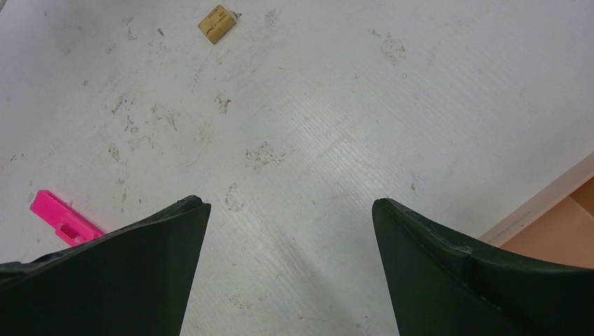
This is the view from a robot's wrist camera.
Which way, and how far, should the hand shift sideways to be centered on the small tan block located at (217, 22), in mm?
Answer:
73mm left.
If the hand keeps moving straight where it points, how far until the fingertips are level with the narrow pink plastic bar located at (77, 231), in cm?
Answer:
6cm.
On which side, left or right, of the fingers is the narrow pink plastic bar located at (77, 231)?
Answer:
Left.
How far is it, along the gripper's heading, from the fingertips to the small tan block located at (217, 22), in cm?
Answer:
22cm.
